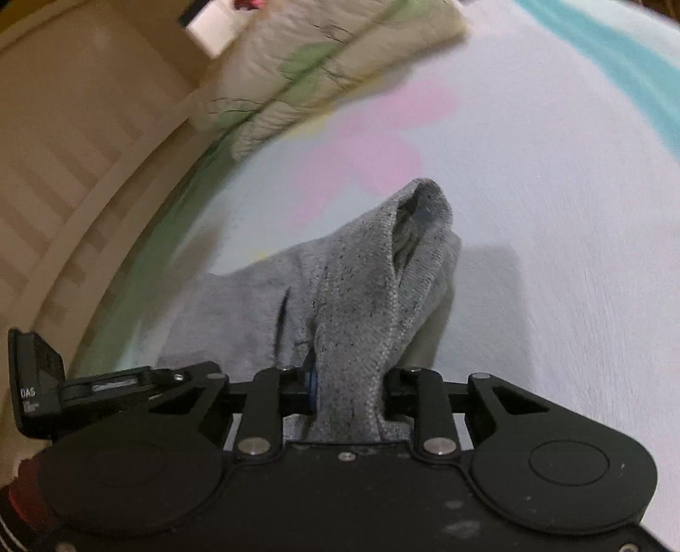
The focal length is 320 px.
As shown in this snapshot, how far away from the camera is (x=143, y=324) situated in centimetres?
53.1

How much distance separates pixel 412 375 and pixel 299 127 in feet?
2.21

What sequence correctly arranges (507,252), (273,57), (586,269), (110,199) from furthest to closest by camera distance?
(110,199)
(273,57)
(507,252)
(586,269)

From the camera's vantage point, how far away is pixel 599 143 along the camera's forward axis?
0.603 ft

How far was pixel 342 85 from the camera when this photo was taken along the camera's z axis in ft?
1.98

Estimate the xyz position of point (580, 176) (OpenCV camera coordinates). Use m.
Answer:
(0.177, -0.083, 0.183)

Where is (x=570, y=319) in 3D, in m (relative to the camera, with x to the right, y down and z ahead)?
(0.127, 0.019, 0.148)

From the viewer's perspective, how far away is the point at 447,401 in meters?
0.08

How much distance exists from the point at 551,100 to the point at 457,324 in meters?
0.27

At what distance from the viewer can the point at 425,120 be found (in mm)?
350

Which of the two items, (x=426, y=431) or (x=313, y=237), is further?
(x=313, y=237)

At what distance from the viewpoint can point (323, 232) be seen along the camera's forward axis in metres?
0.34

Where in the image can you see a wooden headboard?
(64, 149)

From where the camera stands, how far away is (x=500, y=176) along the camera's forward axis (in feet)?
0.76

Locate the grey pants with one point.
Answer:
[366, 297]

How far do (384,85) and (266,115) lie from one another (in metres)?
0.34

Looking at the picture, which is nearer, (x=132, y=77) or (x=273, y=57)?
(x=273, y=57)

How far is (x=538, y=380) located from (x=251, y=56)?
796mm

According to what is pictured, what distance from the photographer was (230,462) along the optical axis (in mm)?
52
